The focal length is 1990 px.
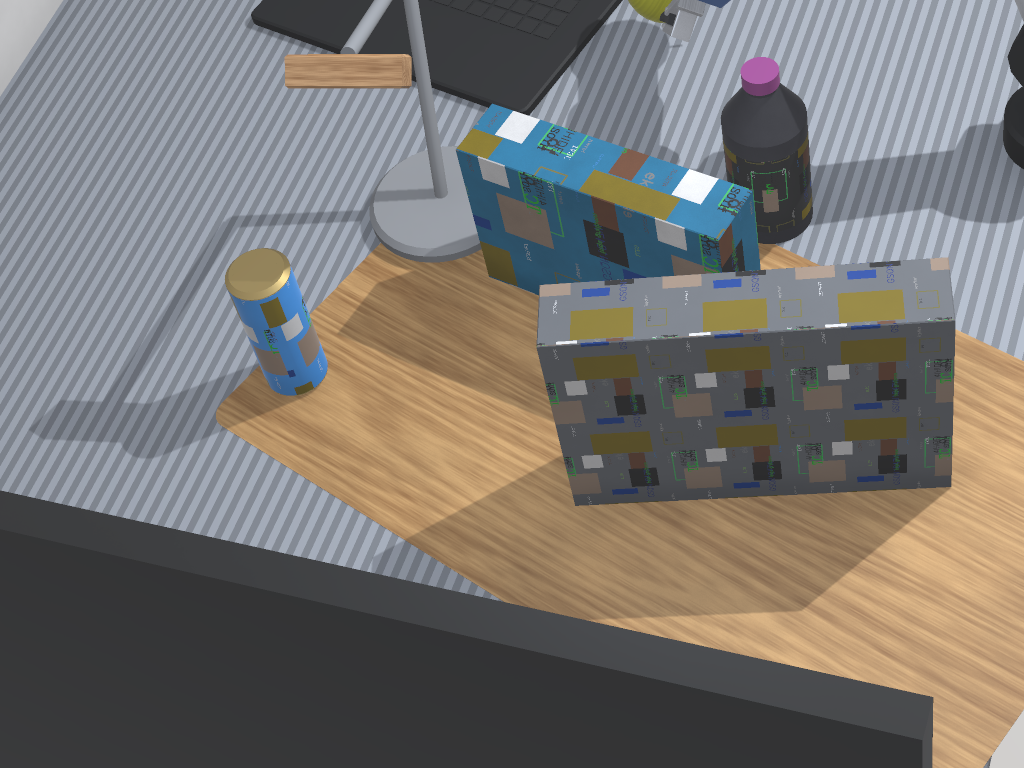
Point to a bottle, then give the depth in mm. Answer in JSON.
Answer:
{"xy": [769, 151], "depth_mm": 1575}

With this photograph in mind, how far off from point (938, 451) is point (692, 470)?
0.181 meters

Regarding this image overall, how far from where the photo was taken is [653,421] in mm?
1442

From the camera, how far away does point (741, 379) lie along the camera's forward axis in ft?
4.582

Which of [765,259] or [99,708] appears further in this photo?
[765,259]

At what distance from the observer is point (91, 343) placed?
1719 millimetres

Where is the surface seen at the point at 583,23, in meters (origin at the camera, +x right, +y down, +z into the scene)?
(0.066, -0.335, 1.845)

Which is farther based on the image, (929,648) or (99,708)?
(929,648)

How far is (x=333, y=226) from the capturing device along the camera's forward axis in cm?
175.7

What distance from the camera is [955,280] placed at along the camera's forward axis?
5.280 feet

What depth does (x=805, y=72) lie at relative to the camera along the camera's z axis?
1778 millimetres

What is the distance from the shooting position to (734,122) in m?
1.578

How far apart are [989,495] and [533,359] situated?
384 mm

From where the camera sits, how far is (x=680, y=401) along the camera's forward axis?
142.1 centimetres

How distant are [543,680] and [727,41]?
41.81 inches

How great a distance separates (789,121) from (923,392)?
28.2cm

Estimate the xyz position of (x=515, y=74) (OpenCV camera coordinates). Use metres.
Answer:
(0.003, -0.283, 1.819)

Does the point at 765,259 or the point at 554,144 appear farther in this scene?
the point at 765,259
